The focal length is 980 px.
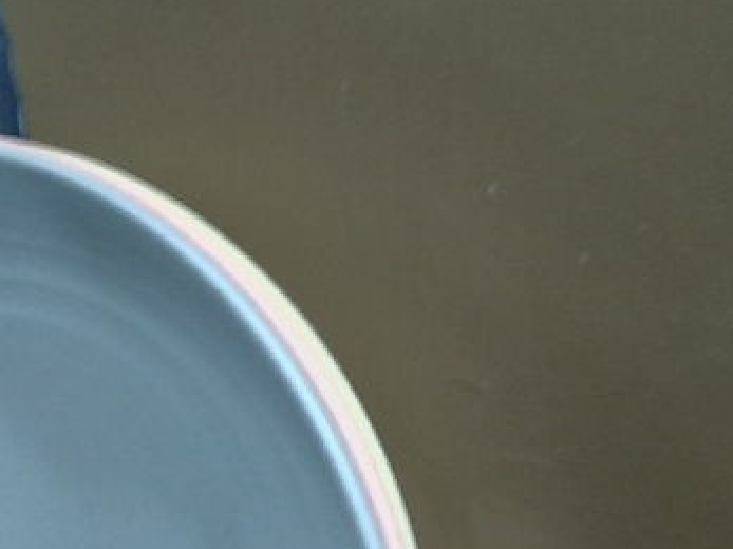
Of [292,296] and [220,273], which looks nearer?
[220,273]

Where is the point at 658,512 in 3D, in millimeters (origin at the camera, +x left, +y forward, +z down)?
(-62, 217, 51)

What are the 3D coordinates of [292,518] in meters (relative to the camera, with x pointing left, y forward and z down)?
(0.016, 0.214, 0.053)

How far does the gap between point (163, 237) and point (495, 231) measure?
0.242ft

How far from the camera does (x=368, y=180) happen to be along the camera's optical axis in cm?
22.8

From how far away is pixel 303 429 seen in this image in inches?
8.04

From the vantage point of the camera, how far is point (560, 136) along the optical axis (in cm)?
21.7

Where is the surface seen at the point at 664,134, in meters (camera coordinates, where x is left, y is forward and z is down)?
(-0.063, 0.211, -0.030)

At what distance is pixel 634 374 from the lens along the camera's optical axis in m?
0.216

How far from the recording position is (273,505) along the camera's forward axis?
0.711 ft

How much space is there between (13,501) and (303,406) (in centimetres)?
9.3

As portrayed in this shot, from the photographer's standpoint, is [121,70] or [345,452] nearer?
[345,452]

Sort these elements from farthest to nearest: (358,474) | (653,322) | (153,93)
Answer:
(153,93), (653,322), (358,474)

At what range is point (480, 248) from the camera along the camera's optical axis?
223 mm

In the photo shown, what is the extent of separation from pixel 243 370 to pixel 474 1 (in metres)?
0.098

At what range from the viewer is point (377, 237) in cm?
22.8

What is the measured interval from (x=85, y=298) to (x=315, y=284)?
5.5 cm

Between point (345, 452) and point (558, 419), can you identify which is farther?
point (558, 419)

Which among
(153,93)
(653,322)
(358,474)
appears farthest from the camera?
(153,93)

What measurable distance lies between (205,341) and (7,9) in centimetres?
11.1

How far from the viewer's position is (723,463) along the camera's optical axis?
0.213 m

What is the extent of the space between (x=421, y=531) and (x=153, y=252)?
0.089m

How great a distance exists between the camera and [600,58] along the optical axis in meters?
0.214
